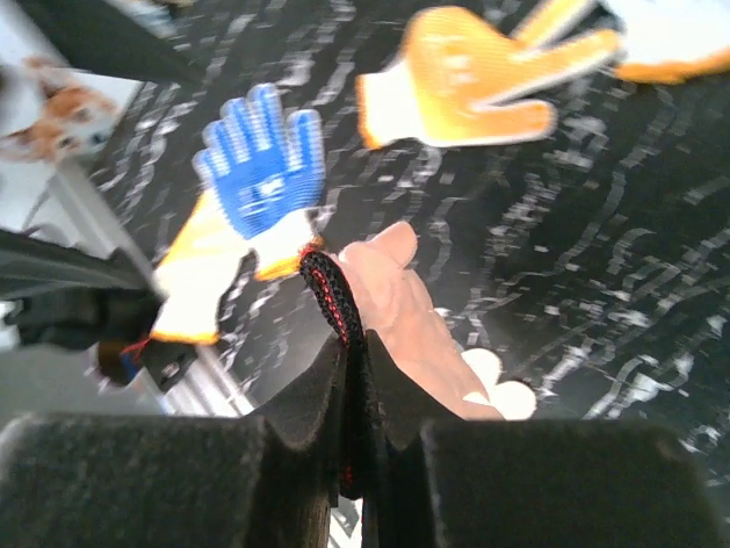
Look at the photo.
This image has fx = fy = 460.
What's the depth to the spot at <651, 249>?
32.4 cm
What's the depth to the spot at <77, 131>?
66.9 cm
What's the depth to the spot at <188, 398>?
50.1 cm
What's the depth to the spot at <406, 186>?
41.9 cm
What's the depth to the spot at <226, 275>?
49.5 cm
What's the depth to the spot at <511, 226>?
37.1 cm
